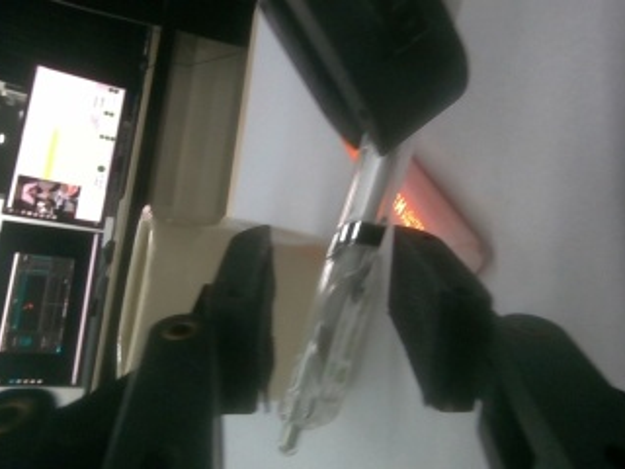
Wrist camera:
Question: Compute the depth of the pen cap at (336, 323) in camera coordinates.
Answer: about 10.2 centimetres

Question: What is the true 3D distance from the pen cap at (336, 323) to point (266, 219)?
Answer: about 27.0 centimetres

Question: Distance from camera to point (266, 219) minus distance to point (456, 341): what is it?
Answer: about 29.1 centimetres

